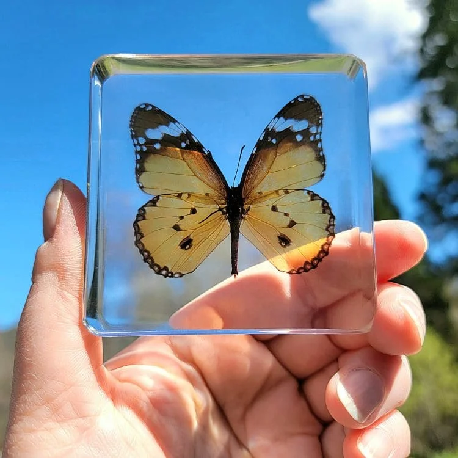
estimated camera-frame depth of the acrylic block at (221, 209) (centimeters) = 18.4
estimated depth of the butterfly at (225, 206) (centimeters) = 18.4
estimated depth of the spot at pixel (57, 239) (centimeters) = 17.3
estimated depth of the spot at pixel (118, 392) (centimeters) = 18.5
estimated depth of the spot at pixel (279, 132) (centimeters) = 18.3
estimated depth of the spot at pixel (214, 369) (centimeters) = 21.0
